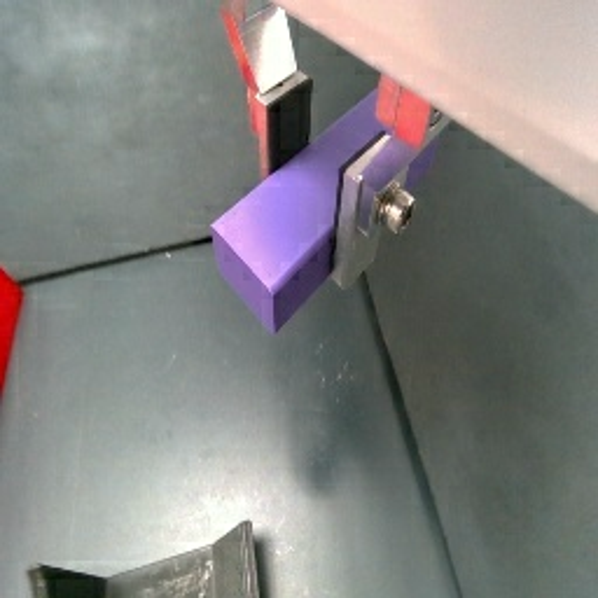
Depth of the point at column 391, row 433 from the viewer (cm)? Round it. About 27 cm
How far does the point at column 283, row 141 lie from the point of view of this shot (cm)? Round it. About 15 cm
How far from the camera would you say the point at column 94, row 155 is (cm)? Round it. About 33 cm
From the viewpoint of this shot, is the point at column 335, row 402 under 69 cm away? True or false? True
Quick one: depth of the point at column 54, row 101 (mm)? About 319 mm
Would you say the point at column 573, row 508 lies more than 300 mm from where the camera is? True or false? False
